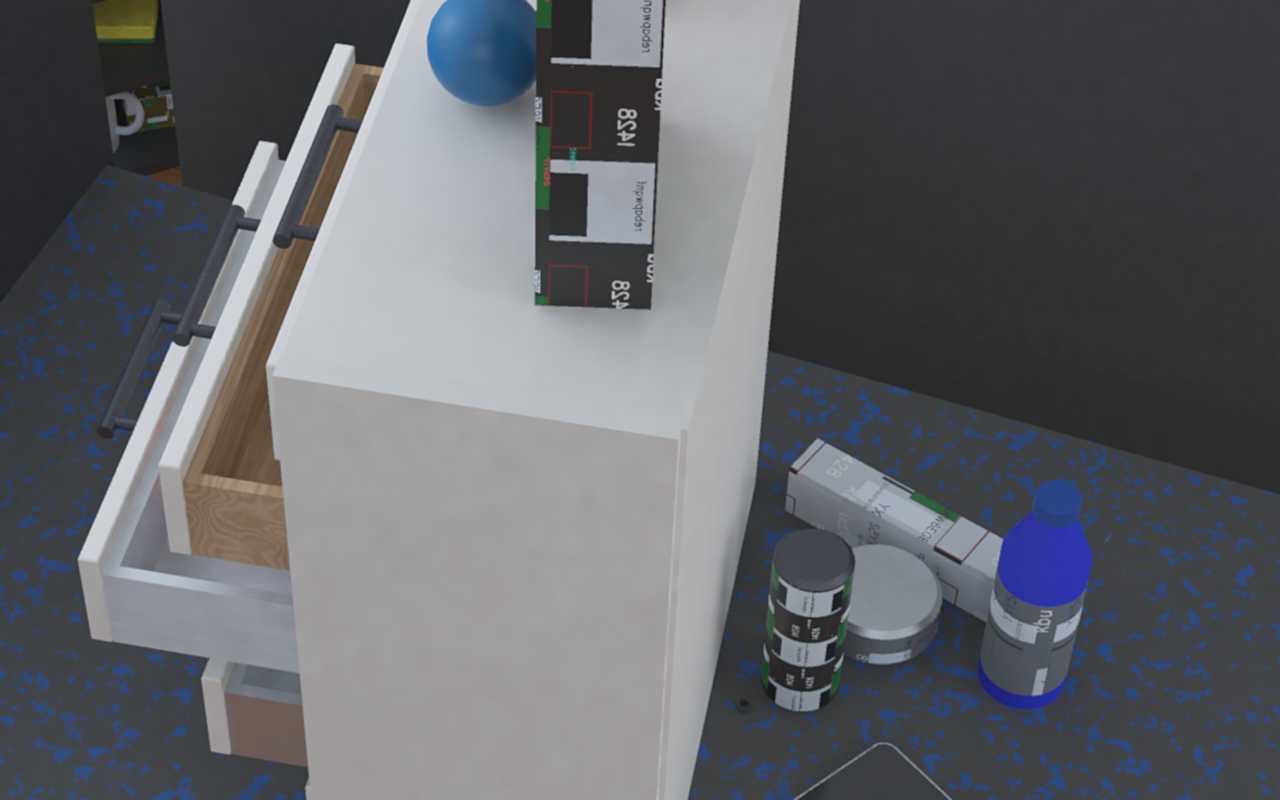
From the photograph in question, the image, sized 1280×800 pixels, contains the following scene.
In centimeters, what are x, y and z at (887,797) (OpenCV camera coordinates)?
(16.1, 25.9, 180.4)

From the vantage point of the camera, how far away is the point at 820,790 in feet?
5.926

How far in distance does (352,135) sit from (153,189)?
0.489 m

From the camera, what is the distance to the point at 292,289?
65.40 inches

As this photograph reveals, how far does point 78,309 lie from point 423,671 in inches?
26.35

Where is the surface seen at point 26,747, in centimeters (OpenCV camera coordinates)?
(-40.3, 22.8, 182.0)

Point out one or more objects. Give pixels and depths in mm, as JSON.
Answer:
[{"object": "box", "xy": [895, 522], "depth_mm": 1918}, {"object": "can", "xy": [891, 605], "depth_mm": 1882}]

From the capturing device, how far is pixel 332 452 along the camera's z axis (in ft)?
4.702

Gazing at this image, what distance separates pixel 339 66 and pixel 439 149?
24.3cm

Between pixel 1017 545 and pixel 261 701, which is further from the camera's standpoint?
pixel 1017 545

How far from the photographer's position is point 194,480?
151.4 cm

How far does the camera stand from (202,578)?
1.661 meters

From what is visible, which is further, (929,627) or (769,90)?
(929,627)

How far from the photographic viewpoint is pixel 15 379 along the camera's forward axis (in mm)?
2051

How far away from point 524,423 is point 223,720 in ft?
1.243

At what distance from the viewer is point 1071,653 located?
1.859 metres

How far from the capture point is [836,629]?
180.2 centimetres

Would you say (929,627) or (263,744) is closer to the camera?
(263,744)
